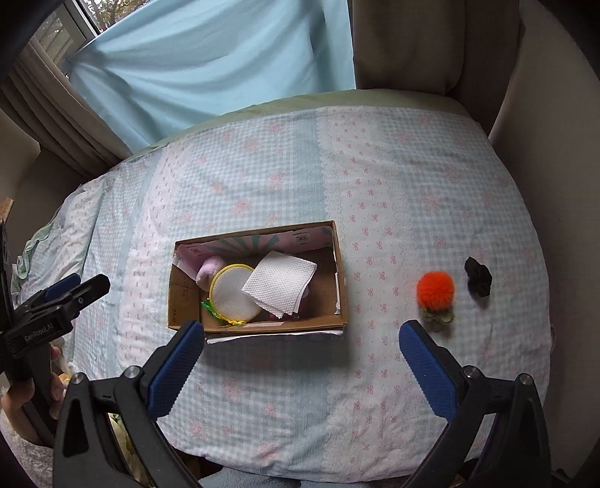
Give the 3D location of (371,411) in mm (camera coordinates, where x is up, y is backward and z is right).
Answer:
(-277, -330, 128)

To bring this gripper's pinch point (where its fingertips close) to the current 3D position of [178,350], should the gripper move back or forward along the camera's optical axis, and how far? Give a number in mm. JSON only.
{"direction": "back", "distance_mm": 42}

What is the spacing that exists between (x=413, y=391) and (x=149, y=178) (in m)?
0.995

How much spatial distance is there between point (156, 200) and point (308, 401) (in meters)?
0.714

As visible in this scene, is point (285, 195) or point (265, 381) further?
point (285, 195)

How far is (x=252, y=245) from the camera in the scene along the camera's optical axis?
43.2cm

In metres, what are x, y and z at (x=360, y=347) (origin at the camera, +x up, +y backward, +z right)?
(-0.163, -0.381, 0.109)

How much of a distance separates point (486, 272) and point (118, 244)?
40.43 inches

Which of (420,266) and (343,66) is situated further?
(343,66)

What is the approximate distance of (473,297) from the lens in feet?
1.160

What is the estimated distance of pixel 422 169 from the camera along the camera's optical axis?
468 millimetres

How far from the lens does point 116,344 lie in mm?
485

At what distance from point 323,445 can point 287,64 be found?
120.4 cm

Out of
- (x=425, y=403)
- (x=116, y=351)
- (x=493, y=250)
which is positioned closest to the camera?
(x=425, y=403)

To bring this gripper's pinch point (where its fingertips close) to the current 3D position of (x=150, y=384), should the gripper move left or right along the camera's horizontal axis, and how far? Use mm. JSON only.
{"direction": "left", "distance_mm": 58}

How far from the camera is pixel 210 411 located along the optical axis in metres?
0.382

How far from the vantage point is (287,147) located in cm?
57.1

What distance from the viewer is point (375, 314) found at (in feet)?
1.307

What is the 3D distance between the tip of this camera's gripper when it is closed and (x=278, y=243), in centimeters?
29.6

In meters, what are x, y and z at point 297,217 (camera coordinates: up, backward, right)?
(0.086, -0.497, -0.007)

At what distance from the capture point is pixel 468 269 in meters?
0.362

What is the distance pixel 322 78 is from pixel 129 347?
1.197m

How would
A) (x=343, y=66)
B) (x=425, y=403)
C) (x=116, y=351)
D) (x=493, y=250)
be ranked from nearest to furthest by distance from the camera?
(x=425, y=403)
(x=493, y=250)
(x=116, y=351)
(x=343, y=66)

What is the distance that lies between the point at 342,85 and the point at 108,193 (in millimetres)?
1143

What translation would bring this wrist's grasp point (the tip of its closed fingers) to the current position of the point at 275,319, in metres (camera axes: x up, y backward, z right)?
(-0.077, -0.277, -0.046)

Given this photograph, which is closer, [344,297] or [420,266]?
[344,297]

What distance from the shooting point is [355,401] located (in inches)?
13.55
